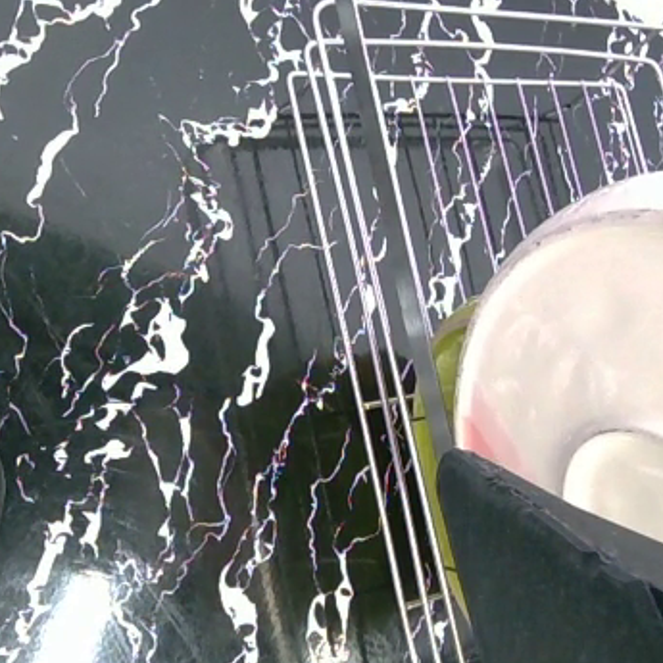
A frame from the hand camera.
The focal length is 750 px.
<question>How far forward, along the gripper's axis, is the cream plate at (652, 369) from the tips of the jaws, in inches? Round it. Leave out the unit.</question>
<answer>2</answer>
